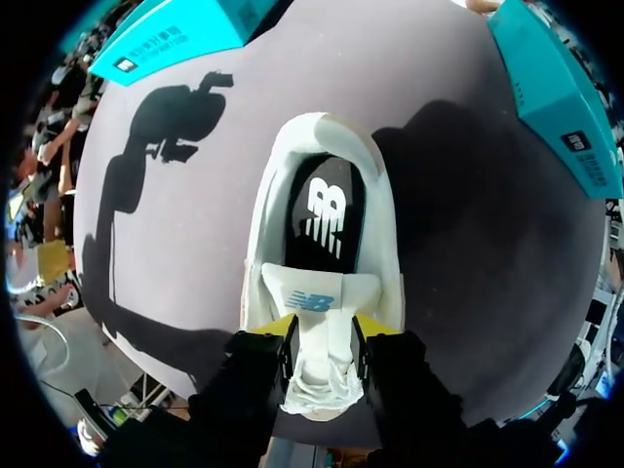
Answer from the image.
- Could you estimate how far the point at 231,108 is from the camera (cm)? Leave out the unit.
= 18.7
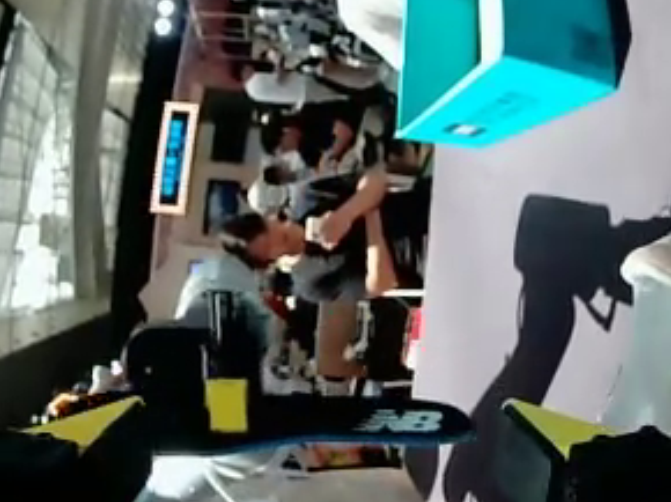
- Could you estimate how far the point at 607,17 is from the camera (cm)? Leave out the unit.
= 41.3
